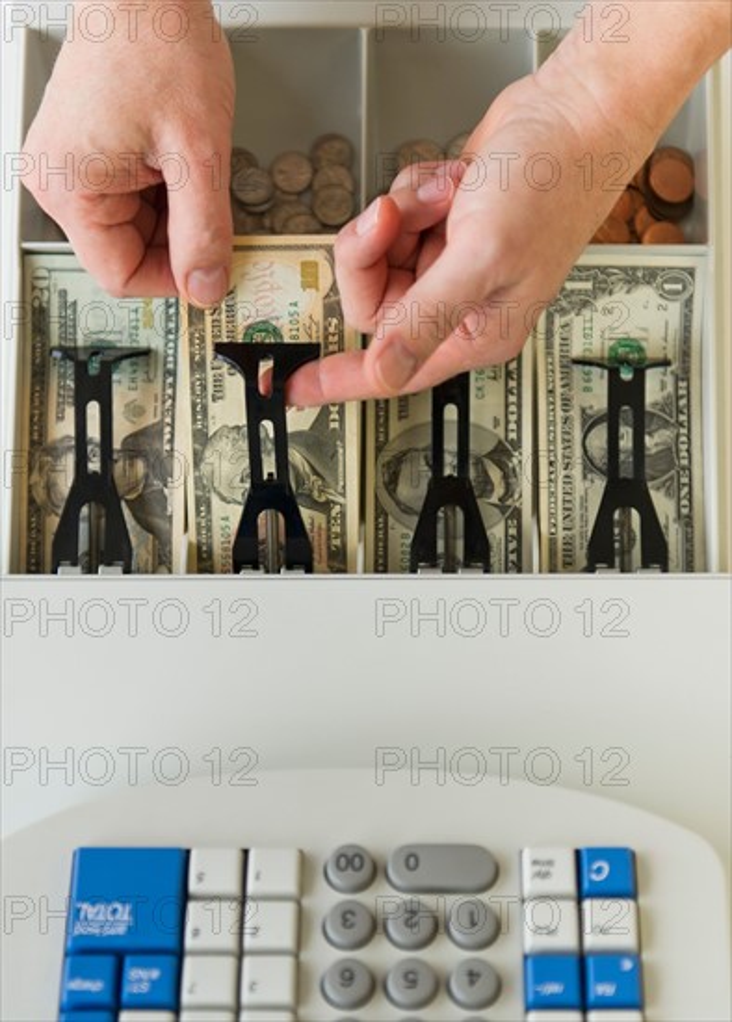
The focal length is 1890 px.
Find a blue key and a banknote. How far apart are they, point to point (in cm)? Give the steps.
Blue key: pixel (127, 900), depth ≈ 62.2 cm
Banknote: pixel (222, 420), depth ≈ 73.7 cm
Difference across the image ≈ 16.4 cm
Depth difference = 73.7 − 62.2 = 11.5 cm
Straight-line distance = √(difference across the image² + depth difference²) = √(16.4² + 11.5²) = 20.0 cm
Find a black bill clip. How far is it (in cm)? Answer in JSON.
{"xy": [619, 482], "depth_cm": 72.6}
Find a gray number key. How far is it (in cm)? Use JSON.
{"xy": [441, 868], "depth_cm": 62.6}
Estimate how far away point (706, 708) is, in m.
0.689
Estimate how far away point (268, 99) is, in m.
0.782
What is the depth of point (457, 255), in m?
0.677
